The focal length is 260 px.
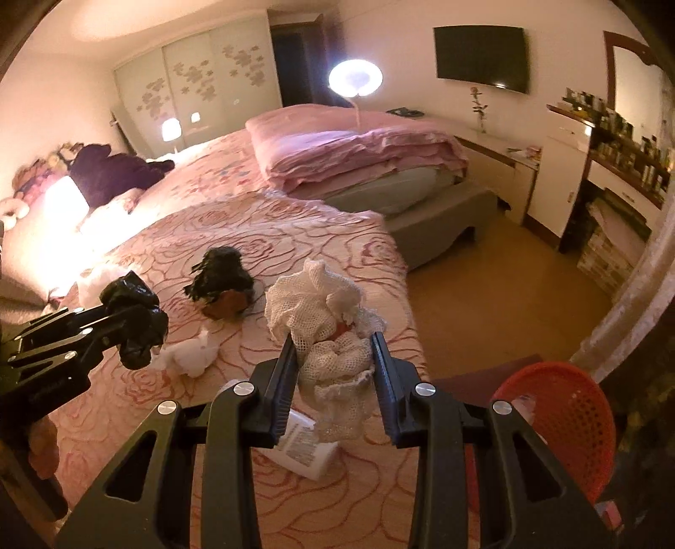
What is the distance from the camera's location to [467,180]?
3.560 ft

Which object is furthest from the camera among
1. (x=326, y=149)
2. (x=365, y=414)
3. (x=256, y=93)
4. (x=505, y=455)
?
(x=256, y=93)

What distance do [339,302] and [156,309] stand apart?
5.45 inches

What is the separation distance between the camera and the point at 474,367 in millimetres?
774

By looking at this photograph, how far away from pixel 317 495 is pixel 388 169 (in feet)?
3.153

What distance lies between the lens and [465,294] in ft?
3.284

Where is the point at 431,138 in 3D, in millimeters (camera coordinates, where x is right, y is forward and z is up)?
(392, 899, 569)

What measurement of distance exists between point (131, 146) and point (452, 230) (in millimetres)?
3616

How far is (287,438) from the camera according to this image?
148 mm

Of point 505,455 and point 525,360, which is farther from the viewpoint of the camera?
point 525,360

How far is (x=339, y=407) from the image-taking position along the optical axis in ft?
0.317

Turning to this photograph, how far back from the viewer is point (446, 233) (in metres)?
1.062

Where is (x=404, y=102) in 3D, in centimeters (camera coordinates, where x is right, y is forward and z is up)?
(77.0, 232.7, 194.8)

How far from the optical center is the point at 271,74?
2737mm

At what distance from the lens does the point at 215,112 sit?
279.2cm

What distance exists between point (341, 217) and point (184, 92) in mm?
3758

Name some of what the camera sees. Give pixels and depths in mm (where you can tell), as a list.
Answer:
- white tissue (190,350): 202 mm
- red mesh basket (566,423)

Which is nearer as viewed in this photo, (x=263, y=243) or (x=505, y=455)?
(x=505, y=455)
